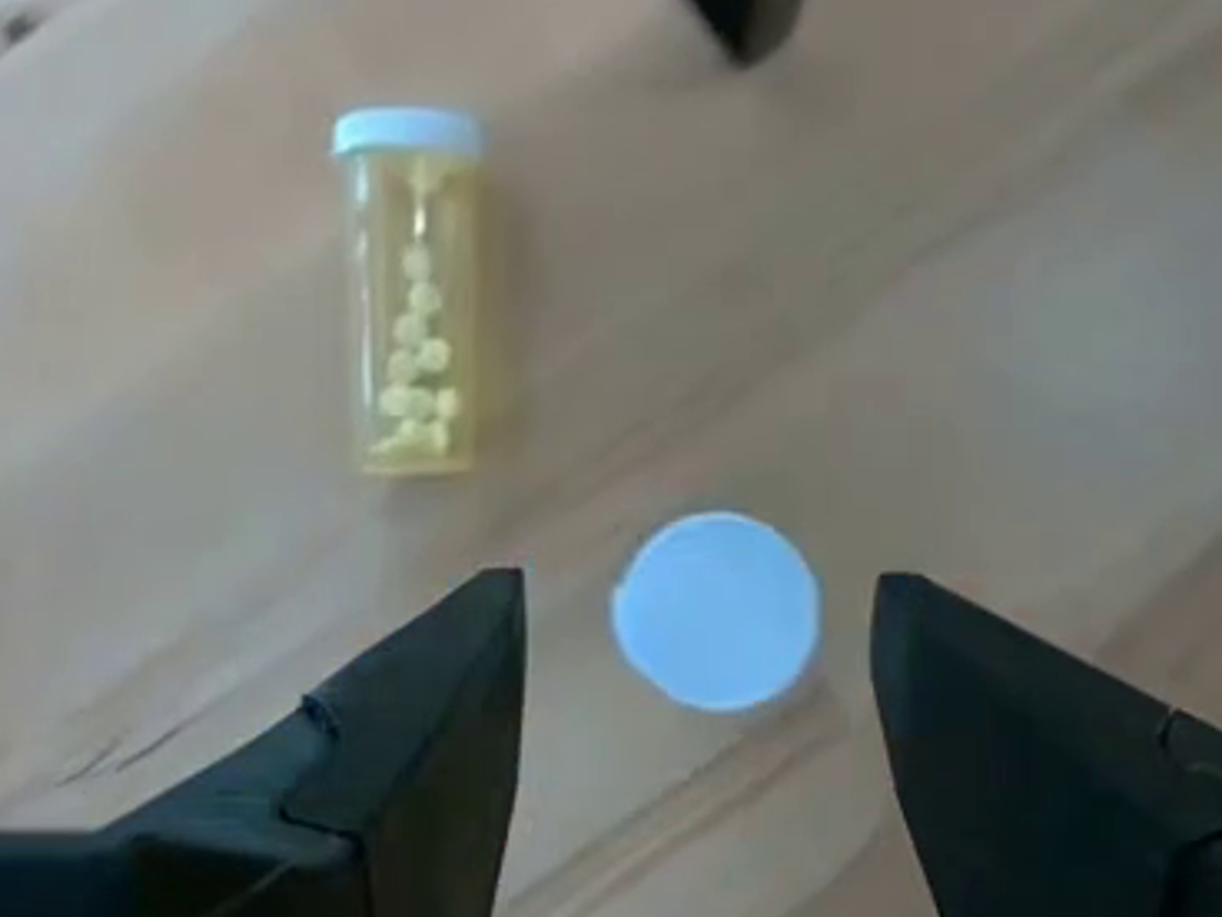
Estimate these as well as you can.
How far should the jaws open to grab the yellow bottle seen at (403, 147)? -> 0.024 meters
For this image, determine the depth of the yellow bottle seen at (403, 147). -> 0.197 meters
